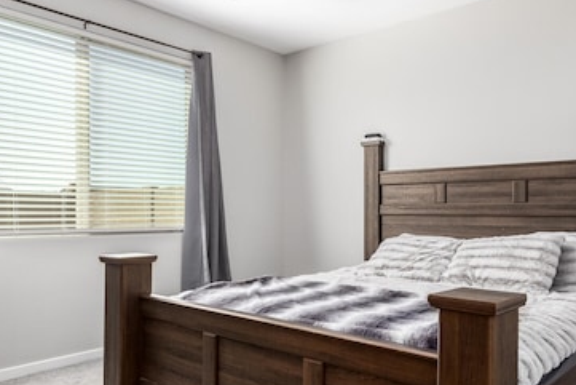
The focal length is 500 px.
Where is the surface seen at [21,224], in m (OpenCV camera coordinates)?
(-1.62, 0.20, 3.38)

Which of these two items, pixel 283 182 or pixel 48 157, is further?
pixel 283 182

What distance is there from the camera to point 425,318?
1815 millimetres

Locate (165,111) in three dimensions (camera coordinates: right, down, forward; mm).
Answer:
(-932, -633, 4123)

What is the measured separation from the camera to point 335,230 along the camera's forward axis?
14.5 feet

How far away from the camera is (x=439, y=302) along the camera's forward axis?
1324 millimetres

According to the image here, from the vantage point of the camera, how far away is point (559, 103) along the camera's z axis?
10.0 ft

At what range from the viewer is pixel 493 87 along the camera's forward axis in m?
3.40

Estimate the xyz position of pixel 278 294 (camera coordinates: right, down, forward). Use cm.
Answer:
(-4, 49, 241)

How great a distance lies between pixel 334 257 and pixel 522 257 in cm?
206

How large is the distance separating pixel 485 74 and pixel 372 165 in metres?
1.14

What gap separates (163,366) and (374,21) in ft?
9.85

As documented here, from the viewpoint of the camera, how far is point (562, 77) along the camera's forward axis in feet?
10.0

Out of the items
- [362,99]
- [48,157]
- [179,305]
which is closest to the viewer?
[179,305]

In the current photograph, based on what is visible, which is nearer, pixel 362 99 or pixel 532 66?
pixel 532 66

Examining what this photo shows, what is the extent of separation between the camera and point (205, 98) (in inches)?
164

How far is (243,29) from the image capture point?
172 inches

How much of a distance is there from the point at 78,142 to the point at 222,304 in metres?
1.94

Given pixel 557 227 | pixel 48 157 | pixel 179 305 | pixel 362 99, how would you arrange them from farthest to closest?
pixel 362 99
pixel 48 157
pixel 557 227
pixel 179 305

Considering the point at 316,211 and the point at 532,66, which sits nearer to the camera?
the point at 532,66

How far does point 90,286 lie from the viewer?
3650 millimetres

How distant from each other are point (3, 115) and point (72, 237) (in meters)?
0.85

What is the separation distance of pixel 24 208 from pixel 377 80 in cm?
271
